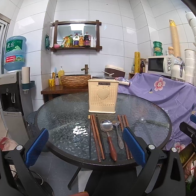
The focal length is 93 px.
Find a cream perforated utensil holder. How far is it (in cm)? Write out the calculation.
Pixel: (103, 98)
Endpoints: (88, 95), (116, 97)
Size in the image = sqrt((116 - 88)^2 + (97 - 95)^2) = 28 px
True size: about 13.1 cm
Depth = focal length * true size / size in the image = 93 * 13.1 / 28 = 43.5 cm
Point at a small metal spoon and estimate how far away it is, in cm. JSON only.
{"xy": [118, 135], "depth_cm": 27.4}
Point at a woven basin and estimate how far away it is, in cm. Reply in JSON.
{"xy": [75, 80], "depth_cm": 99.3}
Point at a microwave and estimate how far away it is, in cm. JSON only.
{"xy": [160, 65], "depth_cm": 78.8}
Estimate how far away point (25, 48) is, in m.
0.82
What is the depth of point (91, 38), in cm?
114.7
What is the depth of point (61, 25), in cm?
108.4
